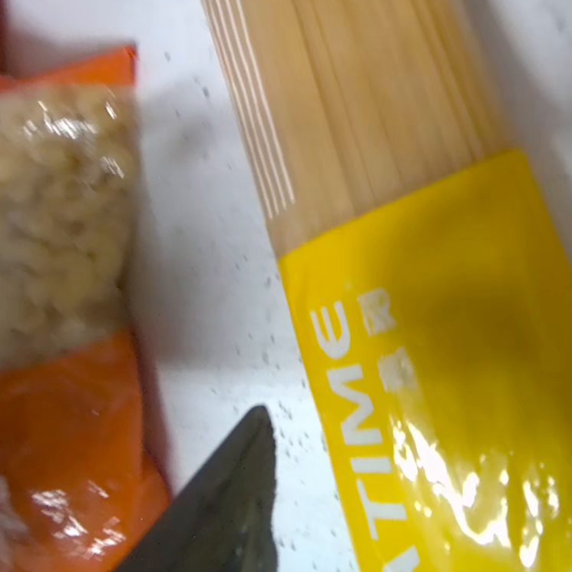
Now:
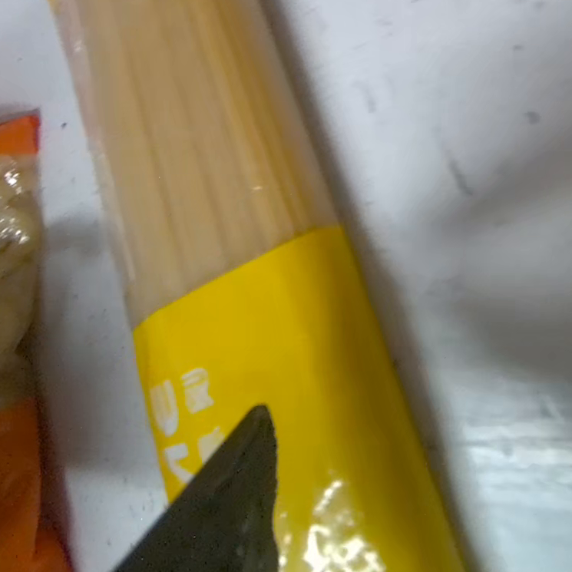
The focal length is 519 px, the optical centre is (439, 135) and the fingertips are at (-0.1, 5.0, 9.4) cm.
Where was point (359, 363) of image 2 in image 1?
[543, 291]
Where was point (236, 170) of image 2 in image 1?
[414, 90]
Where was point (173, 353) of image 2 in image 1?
[343, 276]
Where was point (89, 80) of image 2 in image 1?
out of view
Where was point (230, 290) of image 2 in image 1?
[412, 213]
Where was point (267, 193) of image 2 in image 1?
[451, 115]
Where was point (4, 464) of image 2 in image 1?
[109, 390]
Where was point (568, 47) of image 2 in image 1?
out of view
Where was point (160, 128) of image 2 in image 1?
[325, 50]
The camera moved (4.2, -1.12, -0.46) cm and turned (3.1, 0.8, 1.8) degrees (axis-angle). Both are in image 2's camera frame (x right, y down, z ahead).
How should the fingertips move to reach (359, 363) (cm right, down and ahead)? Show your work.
Match in image 1: (543, 291)
Lens distortion: small
Corrected for the turn = (543, 291) rotated by (-3.1, -0.8, -1.8) degrees = (543, 318)
Shift in x = 543 - 359 = 184 px
Pixels from centre = 543 - 439 = 104 px
Depth = (focal length · move right - pixels from centre · move ahead) / shift = (519 · 4.2 - 104 · (-0.46)) / 184 = (2179.8 - (-47.84)) / 184 = 2227.64 / 184 = 12.1 cm
Right of the camera ≈ -1.9 cm
Down from the camera ≈ 5.0 cm
From the fingertips = (right, down, depth) - fingertips = (-1.9, 5.0, 12.1) - (-0.1, 5.0, 9.4) = (-1.8, 0.0, 2.7) cm
Between the fingers? no
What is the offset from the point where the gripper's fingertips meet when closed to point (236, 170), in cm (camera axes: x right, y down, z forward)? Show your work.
Match in image 1: (414, 90)
Lens distortion: small
Corrected for the turn = (414, 90) rotated by (-3.1, -0.8, -1.8) degrees = (406, 119)
Shift in x = 406 - 236 = 170 px
Pixels from centre = 406 - 439 = -33 px
Depth = (focal length · move right - pixels from centre · move ahead) / shift = (519 · 4.2 - (-33) · (-0.46)) / 170 = (2179.8 - 15.18) / 170 = 2164.62 / 170 = 12.7 cm
Right of the camera = (x - centre x) · depth / focal length = (236 - 439) · 12.7 / 519 = -5.0 cm
Down from the camera = (y - centre y) · depth / focal length = (170 - 135) · 12.7 / 519 = 0.9 cm
From the fingertips = (right, down, depth) - fingertips = (-5.0, 0.9, 12.7) - (-0.1, 5.0, 9.4) = (-4.9, -4.1, 3.3) cm
Between the fingers? no
